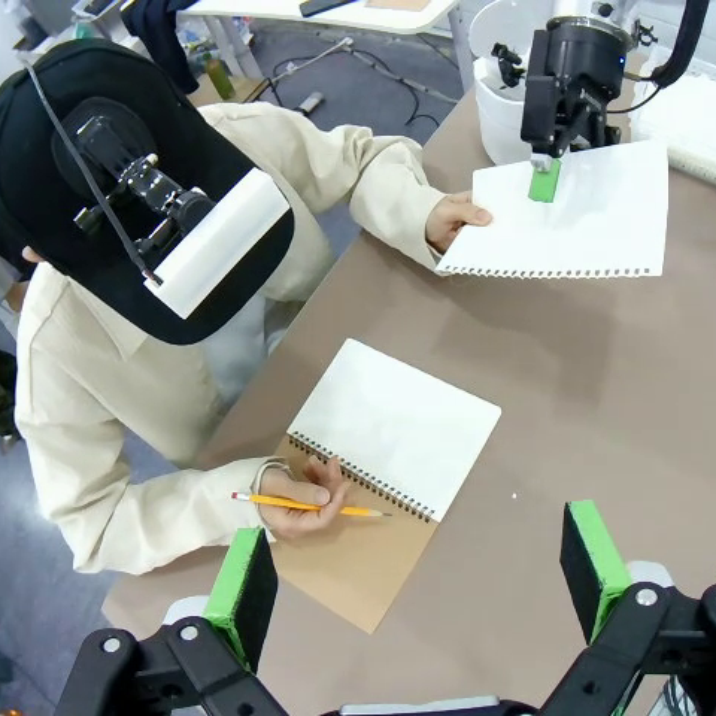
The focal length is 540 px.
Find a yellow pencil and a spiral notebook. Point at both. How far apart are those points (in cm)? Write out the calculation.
Yellow pencil: at (237, 495), depth: about 54.2 cm
Spiral notebook: at (406, 433), depth: about 59.8 cm
Offset across the image: about 18.9 cm
Depth offset = 59.8 - 54.2 = 5.6 cm
Total distance = sqrt(offset across the image^2 + depth offset^2) = sqrt(18.9^2 + 5.6^2) = 19.7 cm
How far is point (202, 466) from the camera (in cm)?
64.4
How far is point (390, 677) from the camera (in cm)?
49.5
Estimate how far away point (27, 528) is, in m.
1.654
